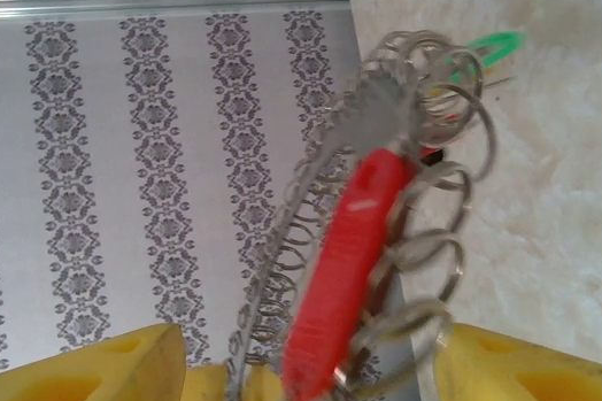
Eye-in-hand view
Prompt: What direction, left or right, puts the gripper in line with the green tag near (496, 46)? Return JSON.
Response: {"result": "right"}

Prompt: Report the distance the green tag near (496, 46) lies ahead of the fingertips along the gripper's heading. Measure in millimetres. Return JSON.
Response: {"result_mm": 358}

